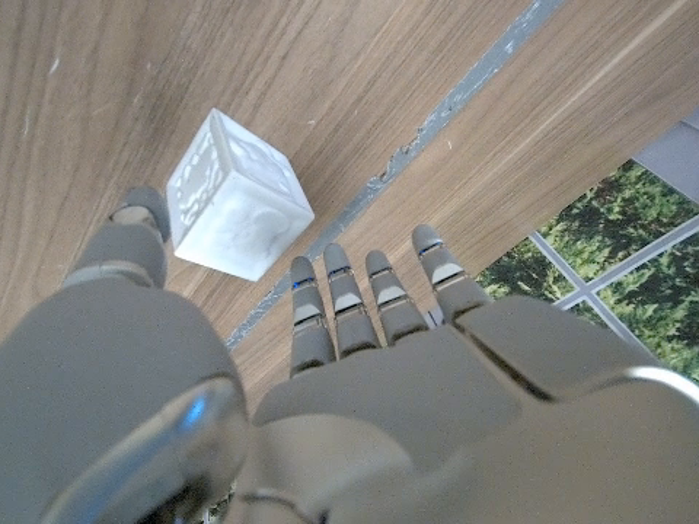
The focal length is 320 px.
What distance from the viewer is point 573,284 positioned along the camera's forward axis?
0.399m

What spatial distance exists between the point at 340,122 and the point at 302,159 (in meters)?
0.031

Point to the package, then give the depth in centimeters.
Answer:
(236, 197), 14.6 centimeters

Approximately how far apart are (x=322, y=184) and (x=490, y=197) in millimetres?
188

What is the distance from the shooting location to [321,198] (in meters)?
0.243

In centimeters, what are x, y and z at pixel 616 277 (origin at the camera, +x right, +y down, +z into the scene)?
(27.9, 1.6, 37.8)

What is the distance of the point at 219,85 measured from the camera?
15.8 centimetres

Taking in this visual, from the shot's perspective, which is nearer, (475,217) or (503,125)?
(503,125)

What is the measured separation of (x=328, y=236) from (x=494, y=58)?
0.158 metres

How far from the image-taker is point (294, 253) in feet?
0.904

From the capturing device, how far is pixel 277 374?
43.9 cm

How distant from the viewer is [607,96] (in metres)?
0.300

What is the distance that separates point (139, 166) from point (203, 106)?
1.88 inches

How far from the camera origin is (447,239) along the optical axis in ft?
1.191

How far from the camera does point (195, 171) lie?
6.33 inches

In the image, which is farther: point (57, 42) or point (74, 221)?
point (74, 221)

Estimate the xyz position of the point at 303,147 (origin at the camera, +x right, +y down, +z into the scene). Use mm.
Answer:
(-30, -67, 205)

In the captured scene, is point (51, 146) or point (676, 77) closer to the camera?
point (51, 146)
